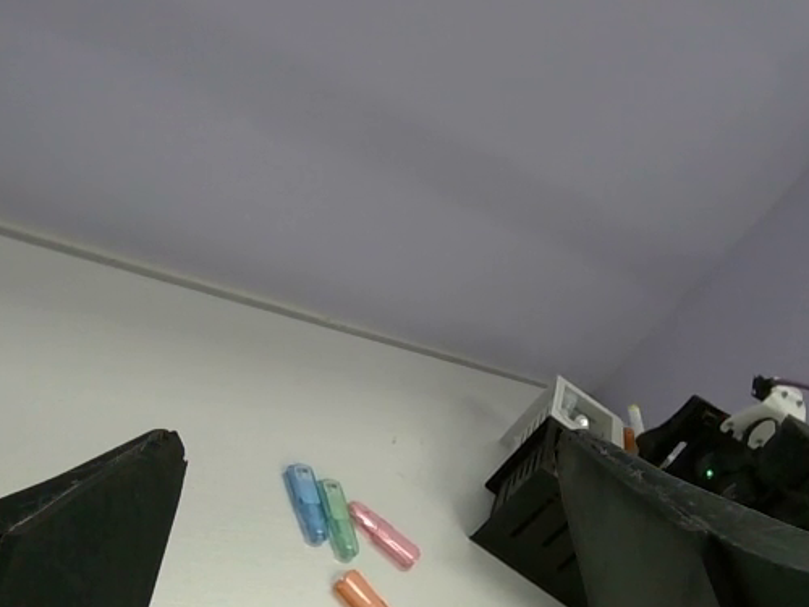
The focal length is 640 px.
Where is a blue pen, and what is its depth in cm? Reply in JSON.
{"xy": [300, 476], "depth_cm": 61.1}
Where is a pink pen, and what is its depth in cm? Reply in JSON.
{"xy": [400, 549], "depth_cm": 61.1}
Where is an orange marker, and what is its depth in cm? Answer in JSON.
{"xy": [353, 590], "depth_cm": 54.4}
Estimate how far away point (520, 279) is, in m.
0.938
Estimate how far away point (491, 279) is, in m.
0.924
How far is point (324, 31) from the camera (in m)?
0.646
